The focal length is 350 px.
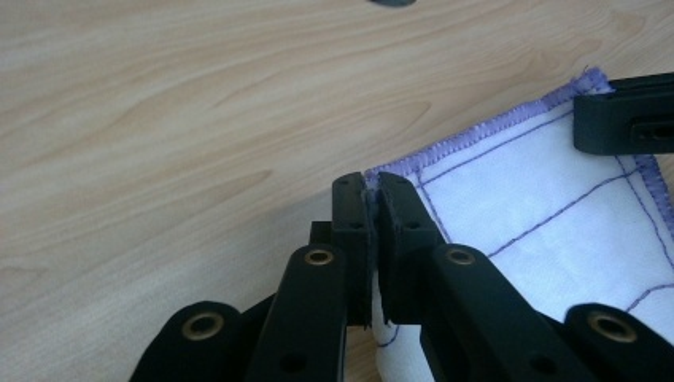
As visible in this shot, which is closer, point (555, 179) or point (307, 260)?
point (307, 260)

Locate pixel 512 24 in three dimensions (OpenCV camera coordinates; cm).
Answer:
(12.5, -11.9, 24.4)

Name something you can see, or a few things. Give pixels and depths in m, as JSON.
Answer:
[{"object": "table", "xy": [174, 120], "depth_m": 0.166}]

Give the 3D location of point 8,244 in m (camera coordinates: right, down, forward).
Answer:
(-0.123, 0.020, 0.129)

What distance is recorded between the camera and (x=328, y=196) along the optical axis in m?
0.157

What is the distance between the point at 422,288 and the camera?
76mm

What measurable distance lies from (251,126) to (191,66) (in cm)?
5.2

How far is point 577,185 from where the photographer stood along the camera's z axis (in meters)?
0.123

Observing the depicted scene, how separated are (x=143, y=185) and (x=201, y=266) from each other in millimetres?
45

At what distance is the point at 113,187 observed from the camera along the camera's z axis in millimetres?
145

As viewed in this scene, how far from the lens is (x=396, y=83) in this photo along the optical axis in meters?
0.199

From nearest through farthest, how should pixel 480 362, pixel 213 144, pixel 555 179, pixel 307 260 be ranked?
pixel 480 362 → pixel 307 260 → pixel 555 179 → pixel 213 144

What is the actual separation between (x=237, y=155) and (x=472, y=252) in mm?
120

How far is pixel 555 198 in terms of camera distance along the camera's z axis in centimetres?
12.0

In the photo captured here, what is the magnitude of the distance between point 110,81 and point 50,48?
0.039 meters

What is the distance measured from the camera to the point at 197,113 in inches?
6.67

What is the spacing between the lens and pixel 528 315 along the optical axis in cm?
5.5

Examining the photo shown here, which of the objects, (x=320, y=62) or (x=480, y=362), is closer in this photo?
(x=480, y=362)
